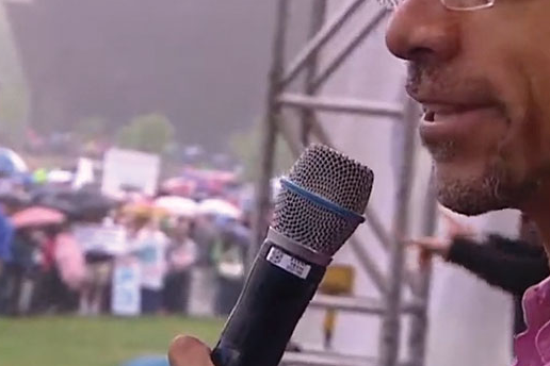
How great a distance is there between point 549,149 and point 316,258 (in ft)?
0.53

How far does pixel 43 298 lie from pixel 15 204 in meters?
0.72

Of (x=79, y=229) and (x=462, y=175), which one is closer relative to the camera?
(x=462, y=175)

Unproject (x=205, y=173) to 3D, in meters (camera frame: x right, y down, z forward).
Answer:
(-0.48, -0.06, 9.48)

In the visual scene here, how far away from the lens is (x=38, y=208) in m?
9.75

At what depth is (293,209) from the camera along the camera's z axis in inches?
37.0

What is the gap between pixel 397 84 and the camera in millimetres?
4334

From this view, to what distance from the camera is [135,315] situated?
10.2 m

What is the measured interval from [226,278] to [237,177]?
28.4 inches

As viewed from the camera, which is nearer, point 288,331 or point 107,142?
point 288,331

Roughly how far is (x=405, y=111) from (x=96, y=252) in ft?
20.5

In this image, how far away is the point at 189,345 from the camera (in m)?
0.79

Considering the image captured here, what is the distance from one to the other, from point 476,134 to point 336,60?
317 centimetres

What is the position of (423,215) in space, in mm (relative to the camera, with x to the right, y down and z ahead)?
(439, 95, 4149)

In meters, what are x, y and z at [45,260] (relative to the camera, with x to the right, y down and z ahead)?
(-1.66, 0.56, 9.99)

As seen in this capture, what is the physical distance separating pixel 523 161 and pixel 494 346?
2.70 m

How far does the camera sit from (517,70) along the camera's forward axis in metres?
0.88

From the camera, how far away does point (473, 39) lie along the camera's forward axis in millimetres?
896

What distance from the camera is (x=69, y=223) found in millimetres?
9771

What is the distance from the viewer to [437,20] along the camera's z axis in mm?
902

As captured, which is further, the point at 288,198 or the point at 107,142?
the point at 107,142
